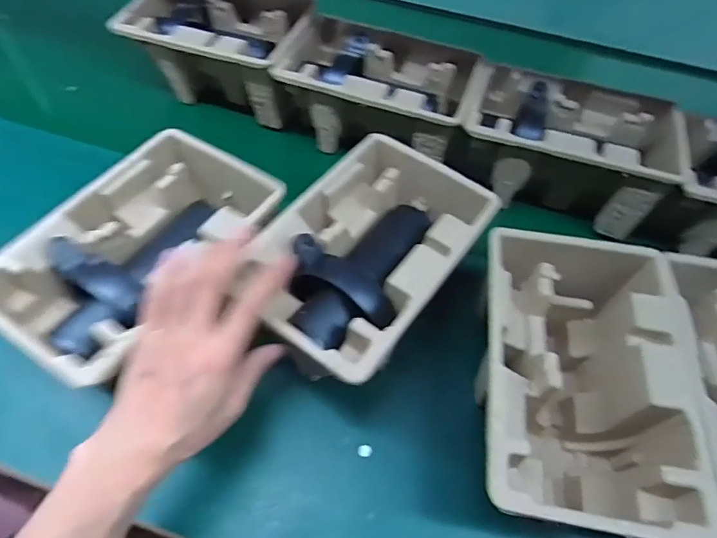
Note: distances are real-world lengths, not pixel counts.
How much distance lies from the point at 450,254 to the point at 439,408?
138mm

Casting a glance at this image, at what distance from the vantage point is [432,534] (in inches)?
14.82

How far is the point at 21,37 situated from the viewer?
5.050 ft

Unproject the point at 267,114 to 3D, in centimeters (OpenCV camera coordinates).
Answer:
(-11.7, -19.9, 60.5)

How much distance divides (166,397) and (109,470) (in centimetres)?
5.1

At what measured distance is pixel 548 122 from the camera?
0.544 metres

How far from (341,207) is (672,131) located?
37.3 cm

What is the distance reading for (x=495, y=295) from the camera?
37.0 centimetres

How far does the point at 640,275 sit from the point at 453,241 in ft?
0.542

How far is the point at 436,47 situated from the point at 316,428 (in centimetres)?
44.7

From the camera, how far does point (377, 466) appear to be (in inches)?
15.85

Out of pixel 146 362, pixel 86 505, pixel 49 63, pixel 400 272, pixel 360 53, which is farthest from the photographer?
pixel 49 63

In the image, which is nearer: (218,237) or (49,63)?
(218,237)

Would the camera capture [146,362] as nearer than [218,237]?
Yes

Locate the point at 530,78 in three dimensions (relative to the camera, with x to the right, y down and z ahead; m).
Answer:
(0.202, -0.223, 0.551)

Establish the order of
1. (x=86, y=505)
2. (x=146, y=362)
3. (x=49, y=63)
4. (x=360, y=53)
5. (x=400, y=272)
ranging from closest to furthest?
1. (x=86, y=505)
2. (x=146, y=362)
3. (x=400, y=272)
4. (x=360, y=53)
5. (x=49, y=63)

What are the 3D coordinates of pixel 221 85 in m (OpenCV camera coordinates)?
(-0.175, -0.235, 0.601)

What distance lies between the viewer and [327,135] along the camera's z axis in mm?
579

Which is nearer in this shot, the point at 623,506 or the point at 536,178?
the point at 623,506

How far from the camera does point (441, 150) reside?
20.84 inches

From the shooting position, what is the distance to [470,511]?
1.239 ft

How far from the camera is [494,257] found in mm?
391

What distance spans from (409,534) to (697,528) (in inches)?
7.81
